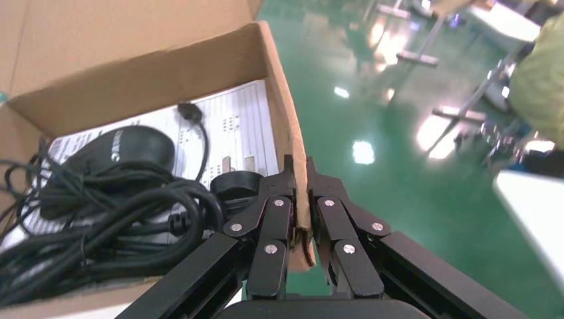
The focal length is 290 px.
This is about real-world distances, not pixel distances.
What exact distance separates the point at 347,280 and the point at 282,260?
1.9cm

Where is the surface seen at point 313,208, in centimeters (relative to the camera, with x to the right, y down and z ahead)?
(1.2, 1.9, 11.9)

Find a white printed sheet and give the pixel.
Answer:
(232, 126)

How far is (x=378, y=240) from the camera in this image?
95 mm

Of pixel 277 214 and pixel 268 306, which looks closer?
pixel 268 306

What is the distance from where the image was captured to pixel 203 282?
0.267 feet

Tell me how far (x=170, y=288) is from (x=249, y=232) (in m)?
0.031

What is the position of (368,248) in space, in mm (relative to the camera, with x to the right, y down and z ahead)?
(29, 30, 100)

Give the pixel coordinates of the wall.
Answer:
[286, 126]

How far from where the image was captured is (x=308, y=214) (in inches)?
5.00

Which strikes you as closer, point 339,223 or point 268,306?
point 268,306

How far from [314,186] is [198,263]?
2.37 inches

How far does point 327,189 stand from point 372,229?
0.100 ft

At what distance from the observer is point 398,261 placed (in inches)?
3.49

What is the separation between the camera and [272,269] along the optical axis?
80 millimetres

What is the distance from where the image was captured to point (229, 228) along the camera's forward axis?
0.099 metres

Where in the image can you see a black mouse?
(127, 153)

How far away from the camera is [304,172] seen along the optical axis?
14.2cm

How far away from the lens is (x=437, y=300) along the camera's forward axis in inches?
3.08
